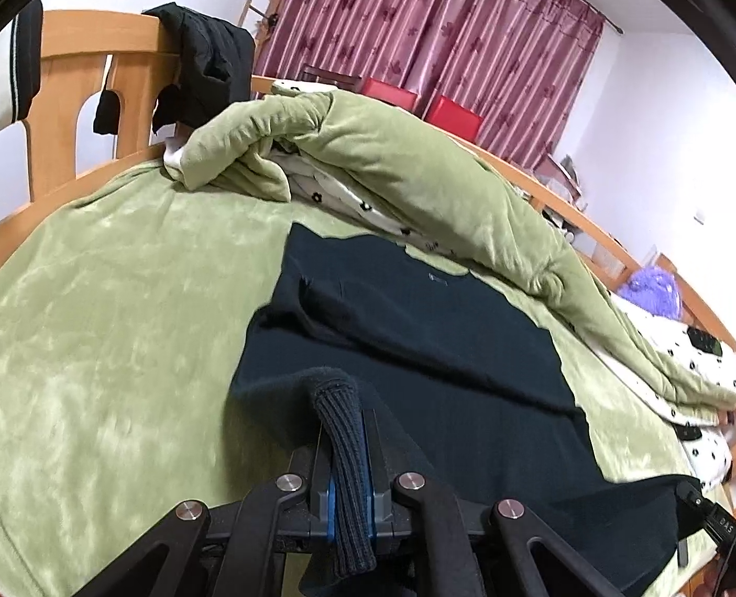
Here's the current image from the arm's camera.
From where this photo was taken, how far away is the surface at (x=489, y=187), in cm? 68 cm
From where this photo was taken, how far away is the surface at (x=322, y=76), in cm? 182 cm
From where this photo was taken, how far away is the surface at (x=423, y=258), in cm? 66 cm
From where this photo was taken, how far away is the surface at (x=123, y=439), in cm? 19 cm
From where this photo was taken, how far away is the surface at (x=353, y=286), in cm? 46 cm
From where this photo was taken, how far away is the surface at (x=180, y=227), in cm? 46 cm
